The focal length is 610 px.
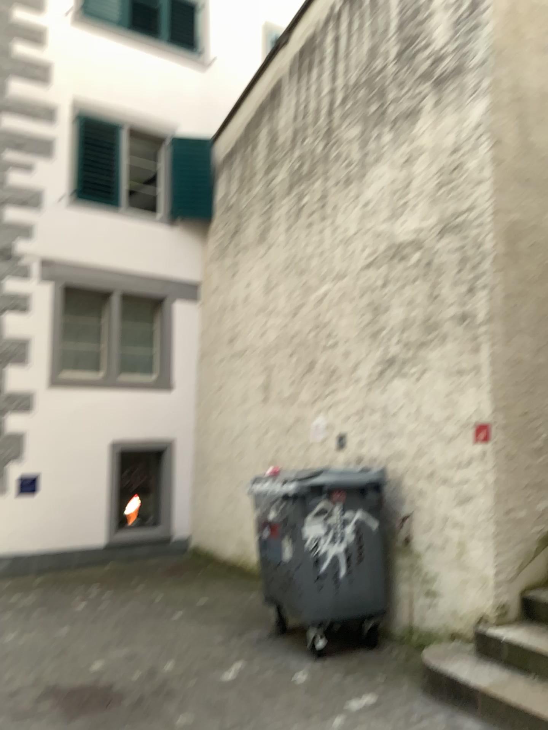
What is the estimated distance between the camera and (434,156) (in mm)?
4746

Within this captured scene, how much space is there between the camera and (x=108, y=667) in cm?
445

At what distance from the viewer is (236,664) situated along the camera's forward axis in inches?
169

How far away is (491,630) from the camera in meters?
3.76

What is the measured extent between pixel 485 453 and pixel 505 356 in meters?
0.65

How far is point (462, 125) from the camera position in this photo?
14.8ft

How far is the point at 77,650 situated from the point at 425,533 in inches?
113

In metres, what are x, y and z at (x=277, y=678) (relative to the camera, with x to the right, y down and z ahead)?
(0.01, 2.08, 4.03)

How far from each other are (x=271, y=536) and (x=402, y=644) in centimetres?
124

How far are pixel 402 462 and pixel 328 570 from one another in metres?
1.00

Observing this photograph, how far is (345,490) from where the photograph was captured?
14.9ft

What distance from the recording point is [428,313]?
4.57 meters

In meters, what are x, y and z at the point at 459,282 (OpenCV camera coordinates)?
(1.31, -0.57, 4.34)

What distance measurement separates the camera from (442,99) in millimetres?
4703

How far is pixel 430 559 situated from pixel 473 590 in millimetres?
411

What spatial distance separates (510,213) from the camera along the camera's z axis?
421 centimetres

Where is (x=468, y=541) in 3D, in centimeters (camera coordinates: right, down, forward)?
(127, 118, 403)
